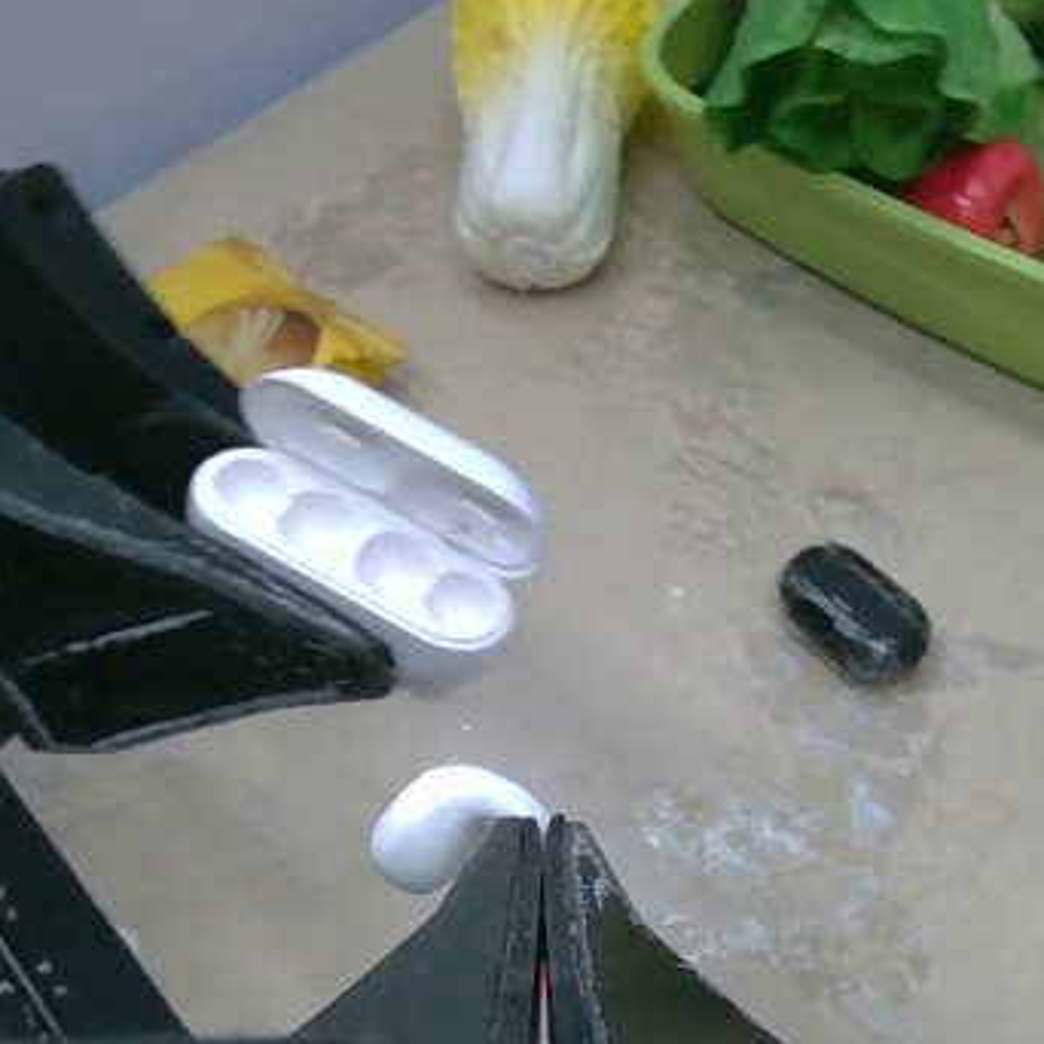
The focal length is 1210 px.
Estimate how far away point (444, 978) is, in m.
0.092
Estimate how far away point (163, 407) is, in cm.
24.9
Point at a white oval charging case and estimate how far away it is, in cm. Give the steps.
Position in the image: (358, 499)
Edges: (245, 418), (515, 619)
Size in pixels = sqrt((515 - 245)**2 + (619 - 418)**2) = 337 px
True size ~ 6.7 cm
Depth = focal length * true size / size in pixels = 1210 * 6.7 / 337 = 24.1 cm
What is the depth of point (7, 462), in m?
0.217
